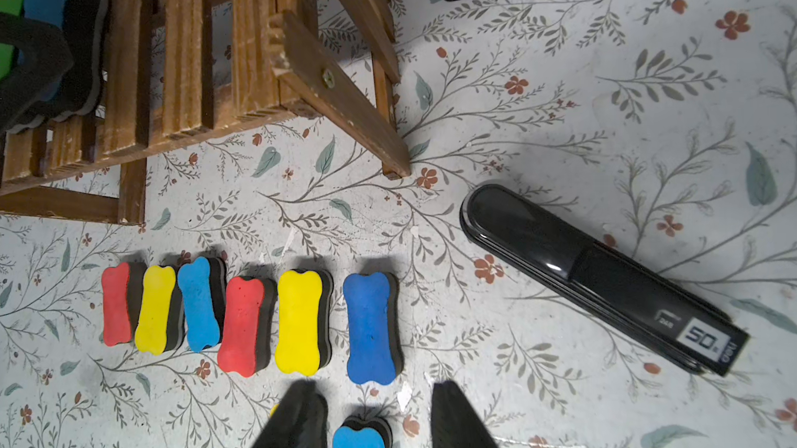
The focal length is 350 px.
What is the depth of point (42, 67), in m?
0.14
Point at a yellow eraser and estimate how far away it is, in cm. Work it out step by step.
Position in the image: (303, 353)
Edges: (279, 321), (328, 324)
Apparent size = √((328 − 279)² + (324 − 321)²) = 49 px
True size ≈ 3.9 cm
Distance = focal length × true size ÷ apparent size = 350 × 3.9 ÷ 49 = 27.9 cm
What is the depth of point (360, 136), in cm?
18.6
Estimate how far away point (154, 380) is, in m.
0.33
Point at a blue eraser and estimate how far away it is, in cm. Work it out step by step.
Position in the image: (369, 292)
Edges: (349, 330), (397, 328)
Apparent size = √((397 − 349)² + (330 − 328)²) = 48 px
True size ≈ 3.4 cm
Distance = focal length × true size ÷ apparent size = 350 × 3.4 ÷ 48 = 24.8 cm
